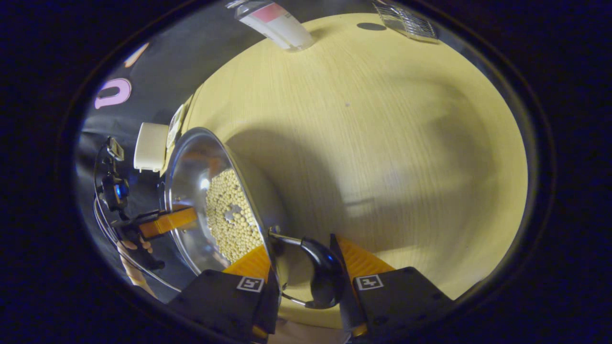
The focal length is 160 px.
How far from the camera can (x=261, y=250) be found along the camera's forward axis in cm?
10.8

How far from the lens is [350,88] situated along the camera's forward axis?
146 mm

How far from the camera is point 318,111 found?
163 millimetres

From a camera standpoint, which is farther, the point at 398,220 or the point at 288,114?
the point at 288,114

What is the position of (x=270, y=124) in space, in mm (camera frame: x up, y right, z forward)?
(78, -49, 192)

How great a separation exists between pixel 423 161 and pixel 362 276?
0.123 meters

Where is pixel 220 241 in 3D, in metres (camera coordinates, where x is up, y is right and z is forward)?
(-0.141, -0.163, 0.232)

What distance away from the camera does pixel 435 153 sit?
0.108 meters

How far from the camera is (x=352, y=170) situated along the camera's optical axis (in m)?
0.146

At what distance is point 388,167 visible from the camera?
0.130 m

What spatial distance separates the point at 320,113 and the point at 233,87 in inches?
8.99

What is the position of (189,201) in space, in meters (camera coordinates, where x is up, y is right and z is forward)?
(-0.060, -0.243, 0.247)

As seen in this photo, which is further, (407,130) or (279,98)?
(279,98)

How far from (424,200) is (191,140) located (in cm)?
29.8

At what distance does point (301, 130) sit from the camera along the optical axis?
0.171 metres

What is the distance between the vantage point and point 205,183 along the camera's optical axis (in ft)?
0.795

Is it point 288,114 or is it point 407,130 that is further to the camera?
point 288,114

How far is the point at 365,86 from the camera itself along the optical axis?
0.139 m

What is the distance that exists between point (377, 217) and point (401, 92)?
0.153m

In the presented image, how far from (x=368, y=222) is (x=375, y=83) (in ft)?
0.567

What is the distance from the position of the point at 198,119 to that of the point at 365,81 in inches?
15.68
